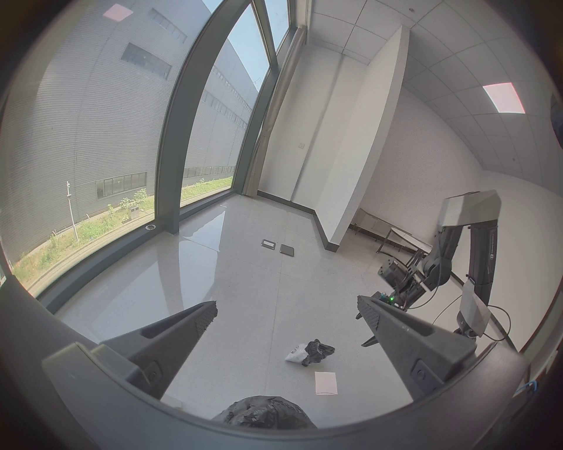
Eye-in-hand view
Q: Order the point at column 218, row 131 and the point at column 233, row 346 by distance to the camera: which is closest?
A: point at column 233, row 346
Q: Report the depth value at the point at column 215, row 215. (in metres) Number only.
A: 1.43
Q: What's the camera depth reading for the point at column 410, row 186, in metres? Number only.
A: 2.10
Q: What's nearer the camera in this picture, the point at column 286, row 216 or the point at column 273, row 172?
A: point at column 286, row 216
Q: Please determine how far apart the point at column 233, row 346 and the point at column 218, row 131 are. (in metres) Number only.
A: 1.70
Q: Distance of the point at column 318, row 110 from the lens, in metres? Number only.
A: 2.03
